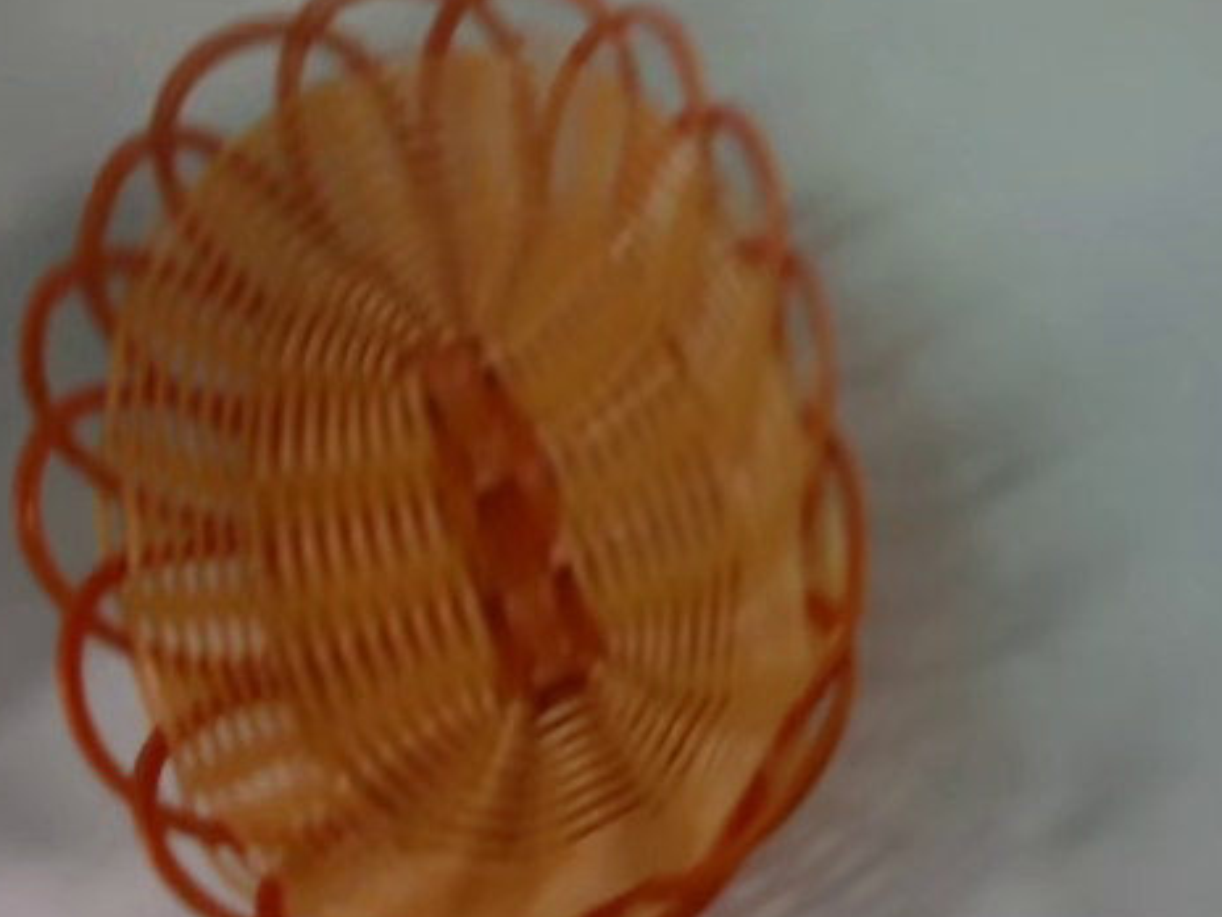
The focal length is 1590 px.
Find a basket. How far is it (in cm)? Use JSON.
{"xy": [478, 581], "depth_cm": 26.7}
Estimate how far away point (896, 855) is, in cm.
24.2
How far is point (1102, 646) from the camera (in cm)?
25.0
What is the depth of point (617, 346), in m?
0.28
